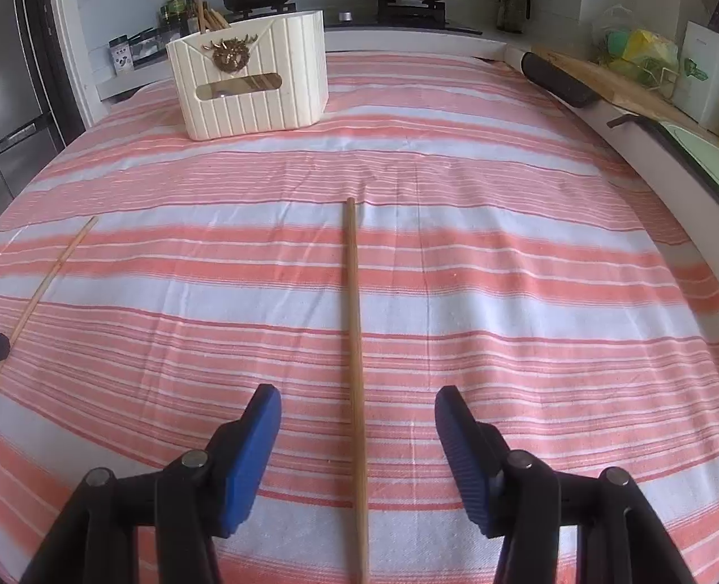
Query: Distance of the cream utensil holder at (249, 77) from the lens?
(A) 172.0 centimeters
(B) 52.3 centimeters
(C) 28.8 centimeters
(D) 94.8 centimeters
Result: (C)
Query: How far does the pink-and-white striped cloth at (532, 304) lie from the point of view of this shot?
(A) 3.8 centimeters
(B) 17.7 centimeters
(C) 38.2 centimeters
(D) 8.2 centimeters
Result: (B)
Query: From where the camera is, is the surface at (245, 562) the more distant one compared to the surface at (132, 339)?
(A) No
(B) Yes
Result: (A)
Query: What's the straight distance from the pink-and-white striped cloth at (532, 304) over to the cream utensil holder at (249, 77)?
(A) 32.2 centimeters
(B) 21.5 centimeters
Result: (A)
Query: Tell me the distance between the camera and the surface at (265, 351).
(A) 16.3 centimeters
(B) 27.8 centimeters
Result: (A)
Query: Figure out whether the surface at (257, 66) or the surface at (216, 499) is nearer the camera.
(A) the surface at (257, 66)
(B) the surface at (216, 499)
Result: (B)
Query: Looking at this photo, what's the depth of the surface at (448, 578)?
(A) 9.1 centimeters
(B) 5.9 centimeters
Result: (A)
